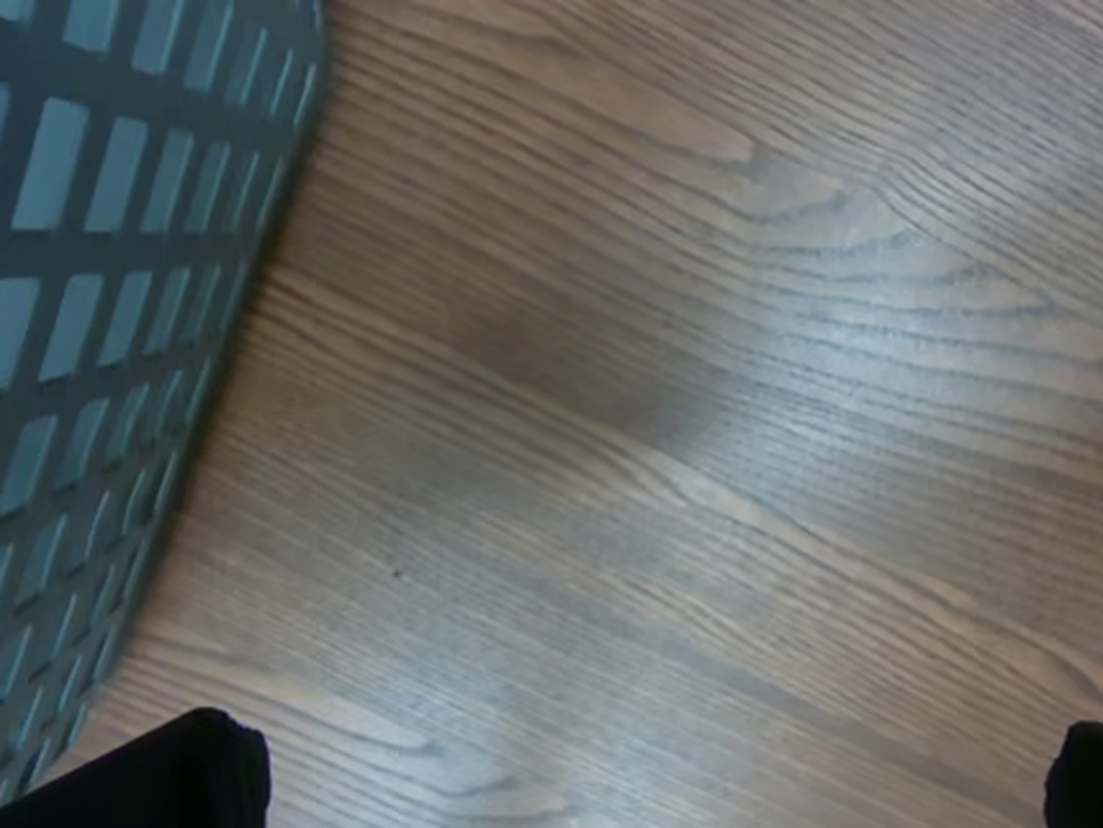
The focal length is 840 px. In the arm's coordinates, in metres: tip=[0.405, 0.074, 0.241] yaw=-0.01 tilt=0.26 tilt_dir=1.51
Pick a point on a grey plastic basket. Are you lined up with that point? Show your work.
Grey plastic basket: pixel (65, 132)
Going straight down, the gripper lands at: (641, 427)
Error right in the image ≈ -0.113 m
Error up in the image ≈ 0.082 m
Image right, in the arm's axes = (cos(yaw), sin(yaw)) = (cos(-0.01), sin(-0.01)) = (1.000, -0.010)
Image up, in the arm's axes = (-sin(yaw), cos(yaw)) = (0.010, 1.000)
Move = error right * image right + error up * image up = -0.113 * (1.000, -0.010) + 0.082 * (0.010, 1.000) = (-0.112, 0.083) m
New position = tip + move = (0.405, 0.074) + (-0.112, 0.083) = (0.293, 0.157) m
Length of the move = sqrt((-0.112)^2 + 0.083^2) = 0.139 m
Lined up (within 0.02 m)? 0.139 >= 0.02, so no
